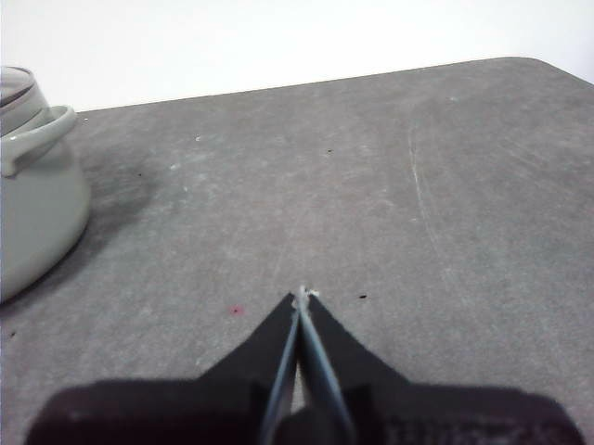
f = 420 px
- What depth does the camera see the point at <117, 137> at, in mm?
= 602
- What depth does the camera see the point at <543, 366> at, in mm?
= 235
- What depth does the camera see the point at <297, 413> at, in mm?
= 110
- What depth does the camera see the point at <172, 332> at, in mm?
= 286
